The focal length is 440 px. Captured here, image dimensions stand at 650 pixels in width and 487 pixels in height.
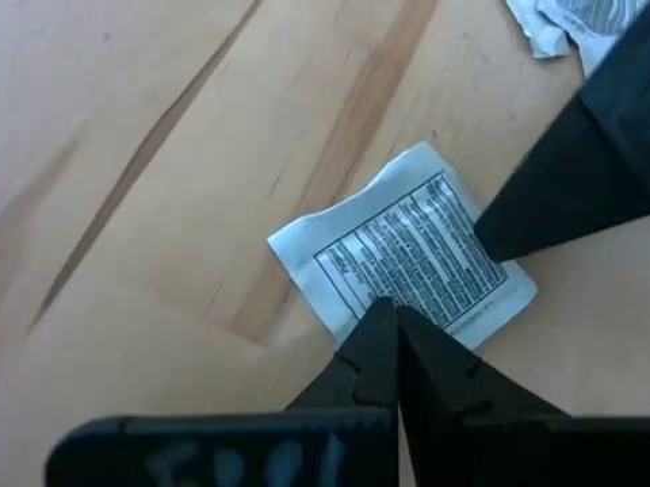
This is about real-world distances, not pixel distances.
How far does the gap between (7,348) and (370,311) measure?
0.065 m

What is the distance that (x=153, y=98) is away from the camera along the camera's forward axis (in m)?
0.087

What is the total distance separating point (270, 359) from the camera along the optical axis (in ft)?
0.267

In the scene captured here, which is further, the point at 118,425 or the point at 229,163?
the point at 229,163

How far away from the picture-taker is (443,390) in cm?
6.5

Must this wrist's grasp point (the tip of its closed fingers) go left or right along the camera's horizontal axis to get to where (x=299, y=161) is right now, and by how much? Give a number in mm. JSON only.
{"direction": "left", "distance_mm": 24}

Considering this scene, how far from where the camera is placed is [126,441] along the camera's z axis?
37 millimetres

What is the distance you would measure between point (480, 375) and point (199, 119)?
69 mm

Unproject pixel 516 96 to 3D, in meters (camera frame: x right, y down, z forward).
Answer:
(0.048, -0.037, 0.106)

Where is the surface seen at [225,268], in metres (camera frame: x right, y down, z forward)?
(-0.019, 0.005, 0.085)

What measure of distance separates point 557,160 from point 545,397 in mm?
55

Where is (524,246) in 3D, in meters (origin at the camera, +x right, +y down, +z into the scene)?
(0.045, 0.001, 0.096)

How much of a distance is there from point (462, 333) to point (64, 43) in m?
0.098

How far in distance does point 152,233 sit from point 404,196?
51mm

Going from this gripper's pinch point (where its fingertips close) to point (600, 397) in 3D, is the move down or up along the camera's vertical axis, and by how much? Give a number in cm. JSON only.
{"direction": "down", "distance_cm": 1.8}

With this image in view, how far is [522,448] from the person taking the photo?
41 millimetres

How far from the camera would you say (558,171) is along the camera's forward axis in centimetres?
9.0

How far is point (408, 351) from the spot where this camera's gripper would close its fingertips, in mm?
24

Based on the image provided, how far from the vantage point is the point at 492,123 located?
0.102 m

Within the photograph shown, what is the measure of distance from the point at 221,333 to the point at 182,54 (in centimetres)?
5.5

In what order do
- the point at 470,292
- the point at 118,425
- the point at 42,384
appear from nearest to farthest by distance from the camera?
1. the point at 118,425
2. the point at 42,384
3. the point at 470,292

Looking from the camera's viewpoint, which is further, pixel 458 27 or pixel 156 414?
pixel 458 27

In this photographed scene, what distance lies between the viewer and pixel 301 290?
0.087m

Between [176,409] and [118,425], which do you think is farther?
[176,409]

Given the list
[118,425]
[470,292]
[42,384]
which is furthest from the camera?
[470,292]

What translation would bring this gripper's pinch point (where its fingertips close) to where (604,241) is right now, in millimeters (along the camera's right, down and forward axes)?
(55, -21, 2)

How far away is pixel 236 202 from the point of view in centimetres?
8.6
